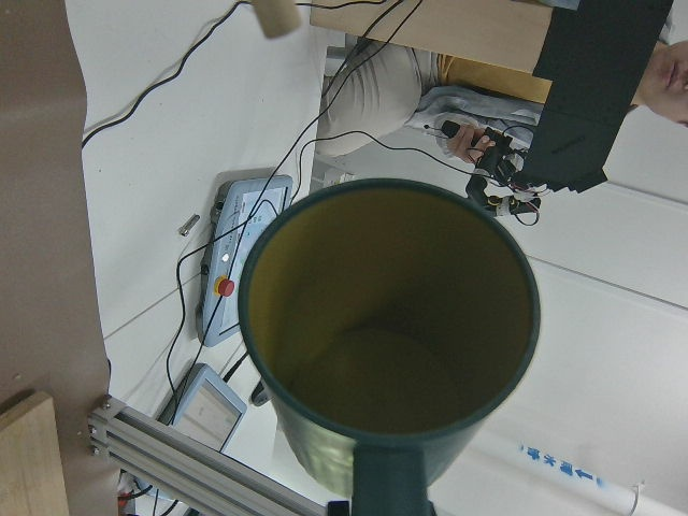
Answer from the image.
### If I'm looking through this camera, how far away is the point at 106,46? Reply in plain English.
Along the camera's viewing axis, the point at 106,46 is 51.0 cm out.

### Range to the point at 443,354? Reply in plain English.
The image puts the point at 443,354 at a depth of 18.4 cm.

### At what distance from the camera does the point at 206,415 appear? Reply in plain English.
In camera coordinates, the point at 206,415 has a depth of 96.5 cm.

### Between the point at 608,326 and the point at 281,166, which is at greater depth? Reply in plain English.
Measured from the camera, the farther of the point at 608,326 and the point at 281,166 is the point at 608,326.

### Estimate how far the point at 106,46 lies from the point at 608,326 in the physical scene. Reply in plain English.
The point at 608,326 and the point at 106,46 are 231.0 cm apart.

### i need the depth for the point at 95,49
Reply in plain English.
The camera sees the point at 95,49 at a depth of 49.9 cm.

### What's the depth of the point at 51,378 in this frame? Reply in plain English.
The z-distance from the camera to the point at 51,378 is 44.4 cm.

